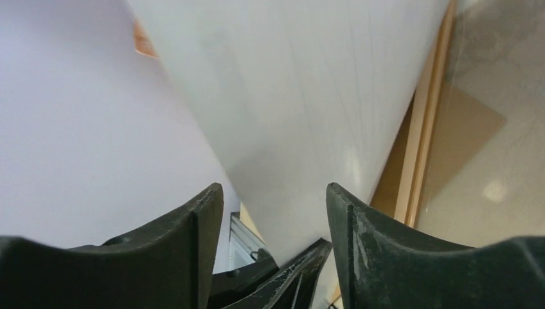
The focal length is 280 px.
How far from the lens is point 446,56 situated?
308mm

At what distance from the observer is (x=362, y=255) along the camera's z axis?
3.61 inches

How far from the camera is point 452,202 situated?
30.7 cm

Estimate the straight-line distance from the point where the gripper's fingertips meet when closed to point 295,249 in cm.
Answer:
8.4

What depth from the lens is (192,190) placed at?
2.547 feet

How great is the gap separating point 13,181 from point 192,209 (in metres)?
0.710

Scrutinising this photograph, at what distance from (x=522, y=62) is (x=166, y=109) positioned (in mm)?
677

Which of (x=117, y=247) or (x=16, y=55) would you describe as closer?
(x=117, y=247)

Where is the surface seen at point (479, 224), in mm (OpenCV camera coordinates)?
(208, 68, 284)

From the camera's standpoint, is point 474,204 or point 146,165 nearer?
point 474,204

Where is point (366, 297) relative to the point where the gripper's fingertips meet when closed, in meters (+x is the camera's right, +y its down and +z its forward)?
(0.030, 0.029, -0.061)

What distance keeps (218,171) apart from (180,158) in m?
0.113

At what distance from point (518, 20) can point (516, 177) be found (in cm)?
14.4

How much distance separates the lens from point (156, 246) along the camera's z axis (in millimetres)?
70

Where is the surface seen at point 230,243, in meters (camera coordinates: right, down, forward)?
(-0.148, 0.264, 0.874)

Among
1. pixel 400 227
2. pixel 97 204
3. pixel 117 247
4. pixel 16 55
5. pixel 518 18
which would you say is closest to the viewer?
pixel 117 247

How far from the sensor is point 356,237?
0.099 meters

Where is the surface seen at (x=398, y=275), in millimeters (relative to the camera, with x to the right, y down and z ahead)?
(28, 28, 66)

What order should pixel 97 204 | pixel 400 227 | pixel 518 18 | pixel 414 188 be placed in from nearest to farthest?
pixel 400 227 → pixel 518 18 → pixel 414 188 → pixel 97 204

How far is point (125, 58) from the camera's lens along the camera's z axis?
638 mm

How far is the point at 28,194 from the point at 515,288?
2.632ft

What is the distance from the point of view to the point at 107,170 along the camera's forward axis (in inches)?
26.11

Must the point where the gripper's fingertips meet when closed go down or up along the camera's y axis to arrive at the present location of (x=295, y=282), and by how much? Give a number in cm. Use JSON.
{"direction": "down", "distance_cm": 7.6}

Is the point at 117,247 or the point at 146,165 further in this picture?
the point at 146,165

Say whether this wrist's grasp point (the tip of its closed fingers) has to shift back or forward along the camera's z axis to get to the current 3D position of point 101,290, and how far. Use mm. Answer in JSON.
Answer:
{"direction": "back", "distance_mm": 96}

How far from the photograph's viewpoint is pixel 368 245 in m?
0.087

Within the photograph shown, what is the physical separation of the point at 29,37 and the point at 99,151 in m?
0.258
